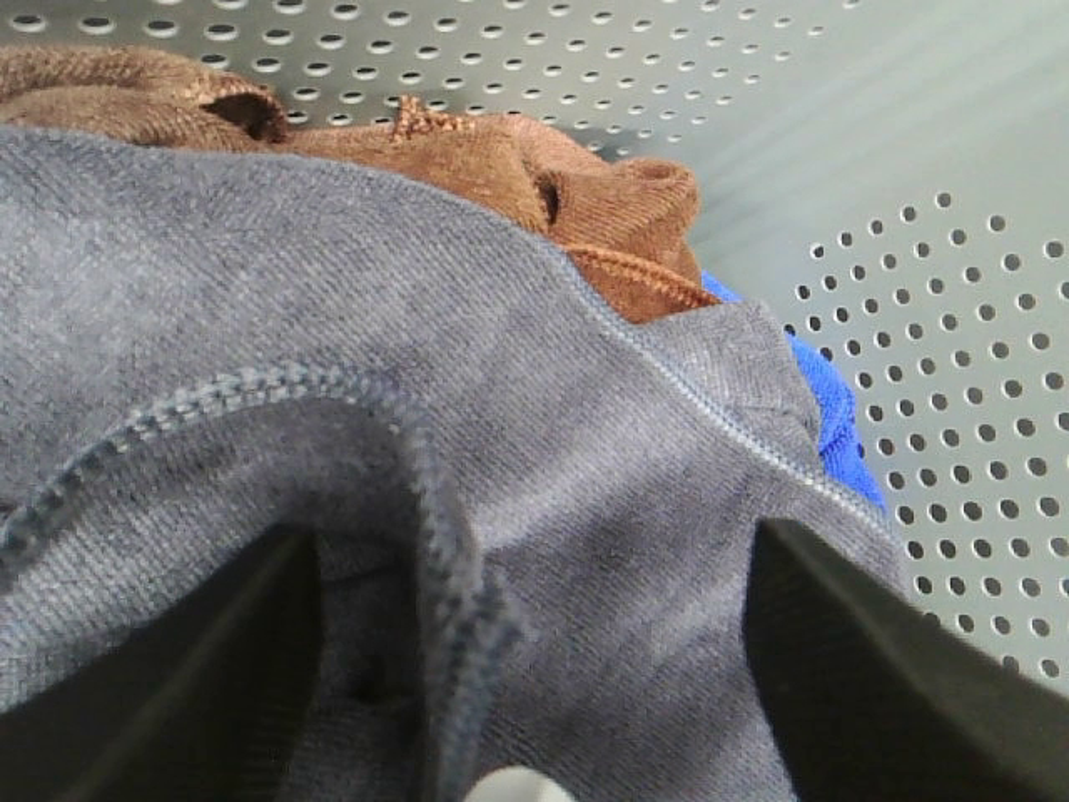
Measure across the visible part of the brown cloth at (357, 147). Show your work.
Actual size ~ 15.1 cm
Edges: (33, 45), (692, 254)
Apparent size = sqrt((692 - 33)**2 + (254 - 45)**2) = 691 px
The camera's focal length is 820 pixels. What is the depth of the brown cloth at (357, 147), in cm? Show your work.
Distance = focal length * actual size / apparent size = 820 * 15.1 / 691 = 17.9 cm
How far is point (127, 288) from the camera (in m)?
0.127
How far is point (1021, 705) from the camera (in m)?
0.073
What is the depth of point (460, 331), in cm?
16.0
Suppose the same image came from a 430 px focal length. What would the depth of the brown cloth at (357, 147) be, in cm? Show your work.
Distance = focal length * actual size / apparent size = 430 * 15.1 / 691 = 9.4 cm
